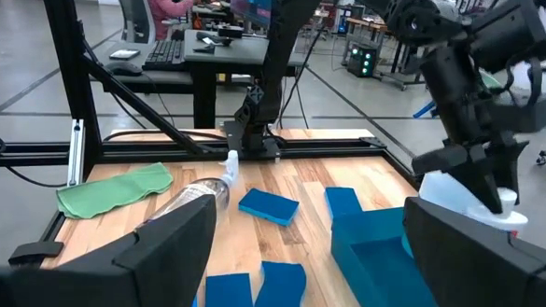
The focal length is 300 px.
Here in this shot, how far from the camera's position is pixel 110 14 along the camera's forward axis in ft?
19.21

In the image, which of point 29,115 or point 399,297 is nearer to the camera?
point 399,297

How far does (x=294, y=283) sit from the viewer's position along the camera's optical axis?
1.467 ft

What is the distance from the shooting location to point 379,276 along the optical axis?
480 mm

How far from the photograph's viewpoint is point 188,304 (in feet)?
0.28

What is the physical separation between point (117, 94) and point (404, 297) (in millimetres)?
663

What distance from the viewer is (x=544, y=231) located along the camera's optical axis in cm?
202.3

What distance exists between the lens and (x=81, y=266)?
61 millimetres

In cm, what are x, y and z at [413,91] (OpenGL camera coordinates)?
(225.9, 99.4, -481.6)

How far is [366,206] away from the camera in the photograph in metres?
0.64

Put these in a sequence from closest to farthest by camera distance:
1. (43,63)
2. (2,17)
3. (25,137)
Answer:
(25,137) → (43,63) → (2,17)

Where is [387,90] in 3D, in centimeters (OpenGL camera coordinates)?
(180.4, 98.2, -471.0)

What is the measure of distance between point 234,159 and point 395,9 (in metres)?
0.39

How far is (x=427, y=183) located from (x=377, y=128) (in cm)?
304.9

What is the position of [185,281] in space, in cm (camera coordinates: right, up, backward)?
(-2.4, -3.4, -8.2)

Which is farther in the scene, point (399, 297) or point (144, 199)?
point (144, 199)

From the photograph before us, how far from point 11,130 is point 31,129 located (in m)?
0.14

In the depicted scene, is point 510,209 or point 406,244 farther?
point 406,244

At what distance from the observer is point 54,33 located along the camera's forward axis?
55.9 cm

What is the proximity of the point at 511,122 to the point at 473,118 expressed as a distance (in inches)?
1.45

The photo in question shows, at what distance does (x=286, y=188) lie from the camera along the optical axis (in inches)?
26.53

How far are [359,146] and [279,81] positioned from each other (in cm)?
35.5

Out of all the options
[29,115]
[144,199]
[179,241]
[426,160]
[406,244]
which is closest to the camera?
[179,241]
